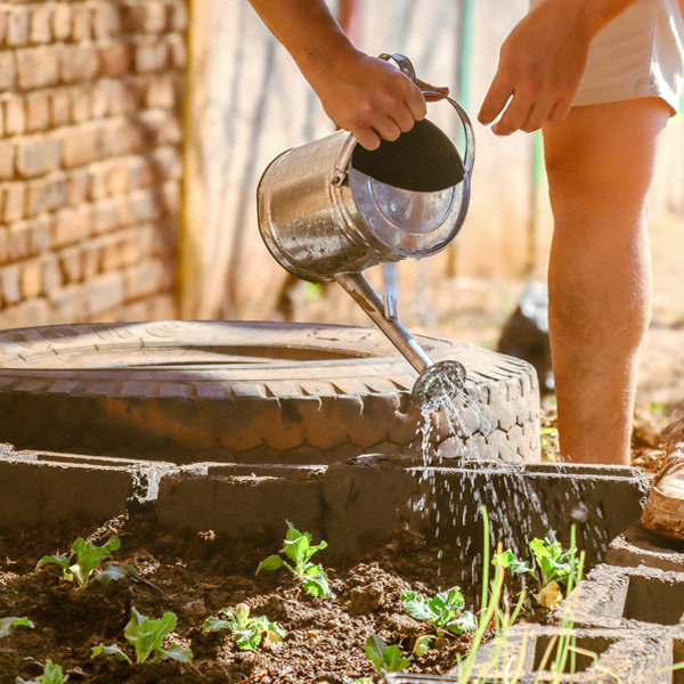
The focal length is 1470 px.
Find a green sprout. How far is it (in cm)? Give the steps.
Pixel: (147, 640)
Endpoints: (92, 646), (189, 649)
Apparent size = sqrt((189 - 92)^2 + (649 - 646)^2) = 97 px
Real size: about 8.8 cm
Distance = focal length * real size / apparent size = 1470 * 8.8 / 97 = 133.4 cm
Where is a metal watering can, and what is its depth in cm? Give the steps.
Pixel: (373, 219)
Endpoints: (383, 55), (424, 407)
Apparent size = sqrt((424 - 383)^2 + (407 - 55)^2) = 354 px
Real size: about 42.2 cm
Distance = focal length * real size / apparent size = 1470 * 42.2 / 354 = 175.2 cm
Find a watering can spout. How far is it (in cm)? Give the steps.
Pixel: (429, 372)
Endpoints: (344, 274), (452, 400)
Apparent size = sqrt((452 - 344)^2 + (400 - 274)^2) = 166 px
Real size: about 18.9 cm
Distance = focal length * real size / apparent size = 1470 * 18.9 / 166 = 167.4 cm
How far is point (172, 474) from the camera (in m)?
1.573
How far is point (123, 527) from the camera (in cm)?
156.1
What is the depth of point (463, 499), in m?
1.558
